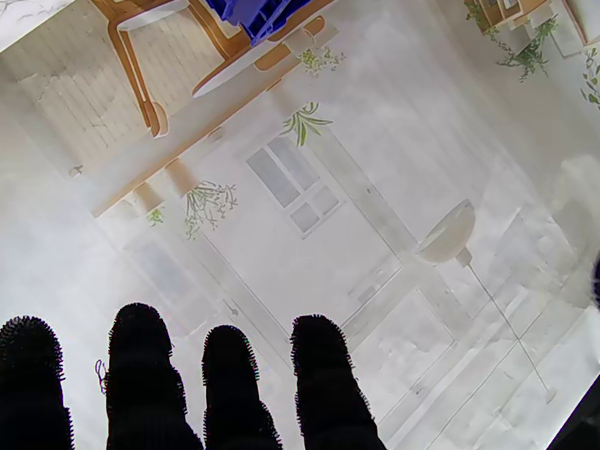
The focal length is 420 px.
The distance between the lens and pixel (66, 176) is 50 centimetres.
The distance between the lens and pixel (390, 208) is 72 centimetres.
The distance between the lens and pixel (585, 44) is 96 centimetres.
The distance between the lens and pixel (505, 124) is 85 centimetres.
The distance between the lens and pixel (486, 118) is 83 centimetres.
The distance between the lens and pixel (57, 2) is 38 centimetres.
